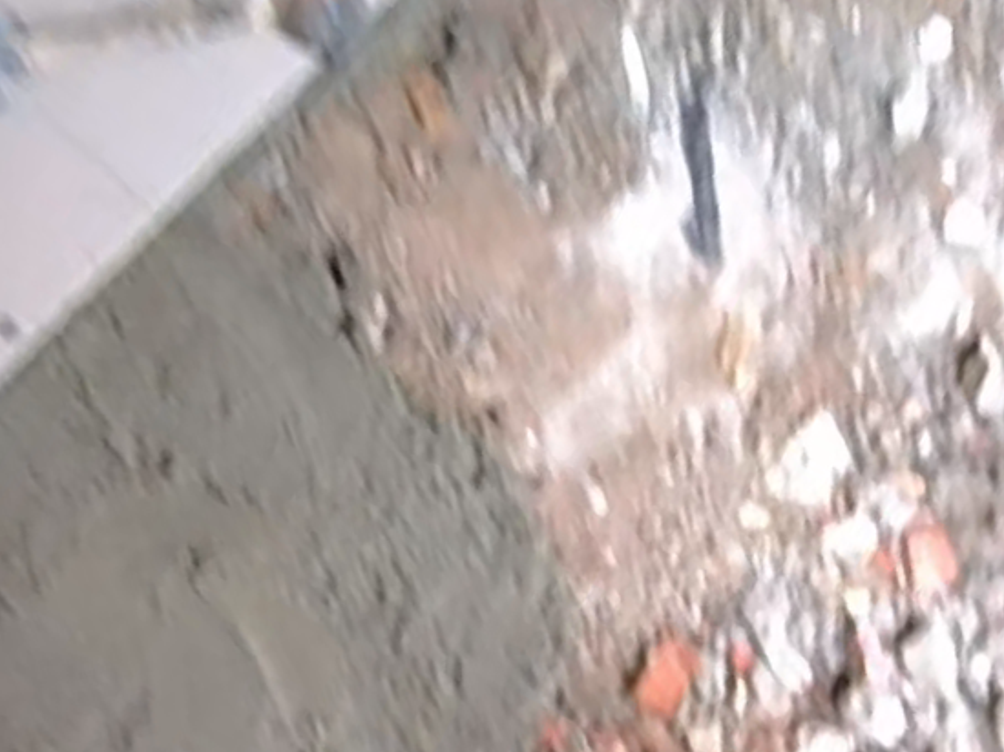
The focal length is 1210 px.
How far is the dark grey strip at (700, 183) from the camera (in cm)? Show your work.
Opposite edges: (692, 75), (707, 268)
True span ≈ 19.9 cm
Apparent span = √((707 - 692)² + (268 - 75)²) = 194 px
Distance from the camera = focal length × true span / apparent span = 1210 × 19.9 / 194 = 124.1 cm
